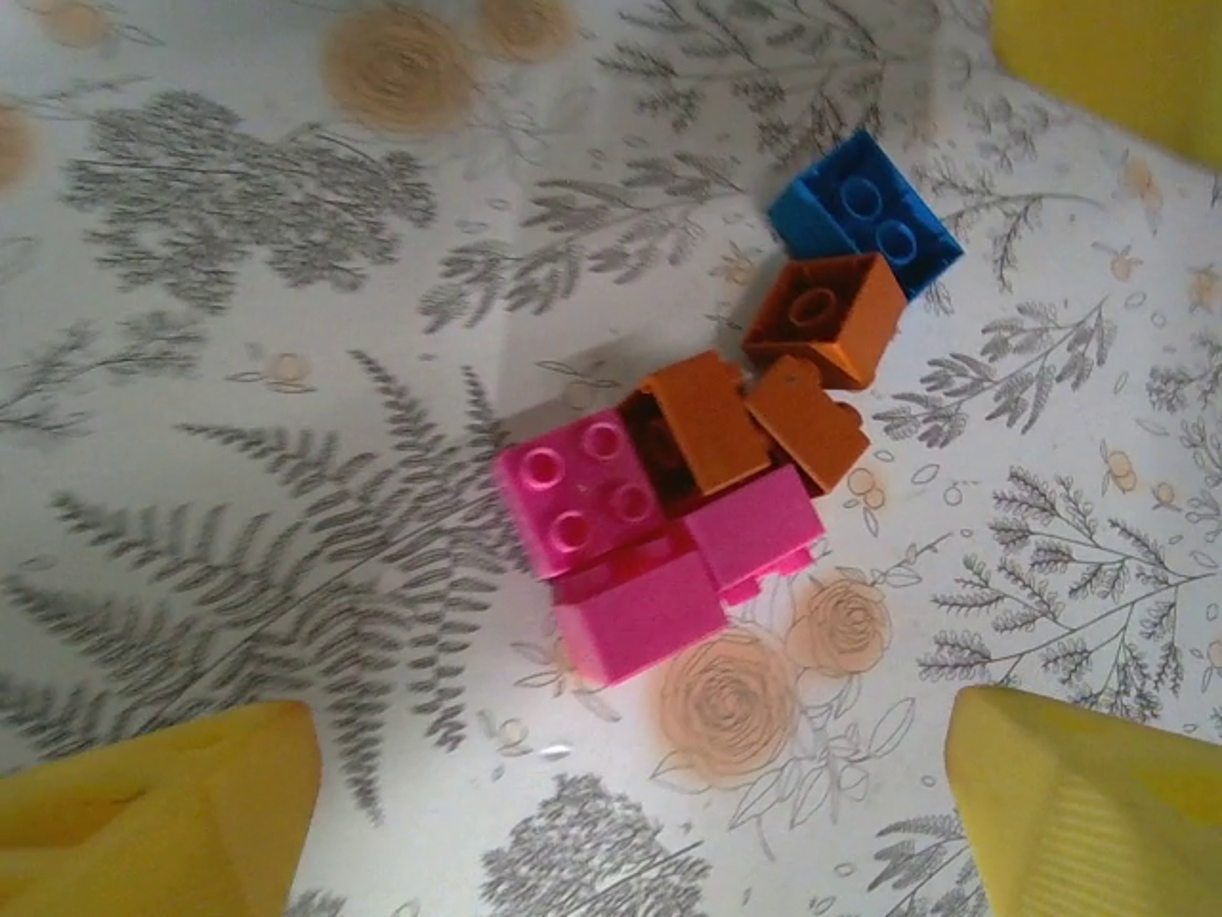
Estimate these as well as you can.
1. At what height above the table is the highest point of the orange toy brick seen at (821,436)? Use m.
0.032 m.
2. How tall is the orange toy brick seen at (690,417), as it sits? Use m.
0.031 m.
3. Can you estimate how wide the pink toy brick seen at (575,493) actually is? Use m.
0.032 m.
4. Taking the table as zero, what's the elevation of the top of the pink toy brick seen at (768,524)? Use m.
0.032 m.
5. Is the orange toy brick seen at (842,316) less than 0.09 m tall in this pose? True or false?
True.
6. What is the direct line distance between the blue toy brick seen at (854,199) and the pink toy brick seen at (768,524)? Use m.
0.108 m.
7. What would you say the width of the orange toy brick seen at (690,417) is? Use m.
0.028 m.
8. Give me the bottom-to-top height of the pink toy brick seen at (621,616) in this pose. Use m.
0.032 m.
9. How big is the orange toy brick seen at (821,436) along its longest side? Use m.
0.032 m.
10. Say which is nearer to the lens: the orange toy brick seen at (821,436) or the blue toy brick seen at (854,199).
The orange toy brick.
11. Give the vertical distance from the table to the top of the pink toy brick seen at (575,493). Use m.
0.024 m.
